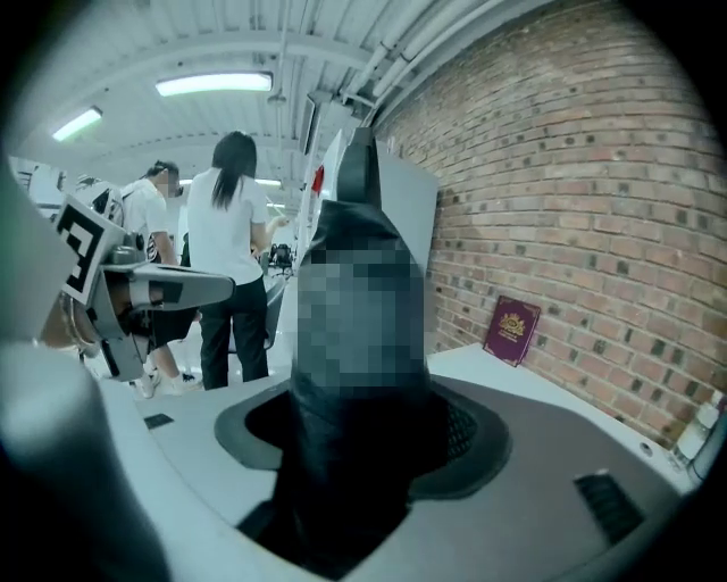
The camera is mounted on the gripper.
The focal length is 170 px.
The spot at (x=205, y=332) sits 67.8 cm from the camera.
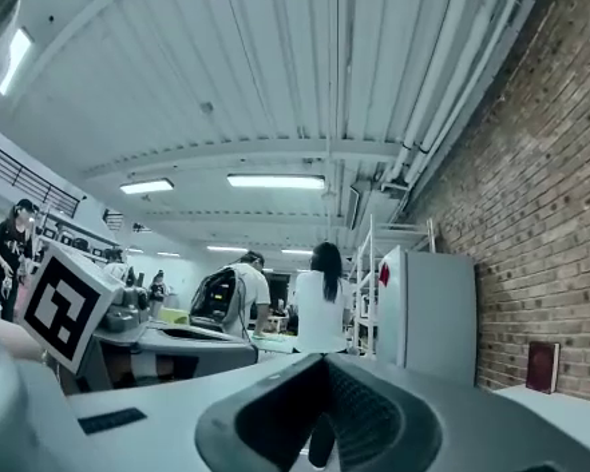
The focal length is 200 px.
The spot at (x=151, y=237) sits 496.5 cm from the camera.
